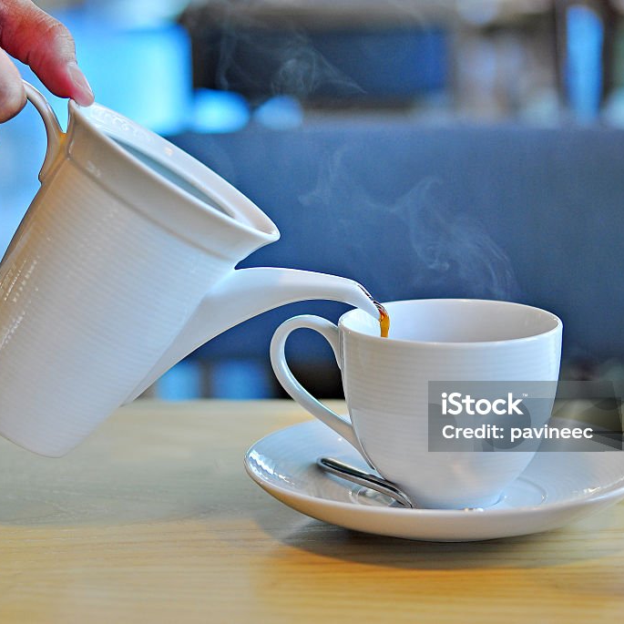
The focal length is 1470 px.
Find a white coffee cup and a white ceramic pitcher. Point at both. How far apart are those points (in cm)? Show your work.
White coffee cup: pixel (407, 386), depth ≈ 53.0 cm
White ceramic pitcher: pixel (113, 281), depth ≈ 52.9 cm
Gap in the image plane ≈ 11.2 cm
Depth gap = 53.0 − 52.9 = 0.1 cm
Distance = √(gap in the image plane² + depth gap²) = √(11.2² + 0.1²) = 11.2 cm
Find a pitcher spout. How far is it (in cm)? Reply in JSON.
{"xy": [253, 303], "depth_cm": 55.4}
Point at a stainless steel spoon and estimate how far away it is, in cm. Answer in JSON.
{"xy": [364, 479], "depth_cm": 57.7}
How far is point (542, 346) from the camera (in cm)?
53.6
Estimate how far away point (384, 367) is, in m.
0.53
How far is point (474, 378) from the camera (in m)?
0.52
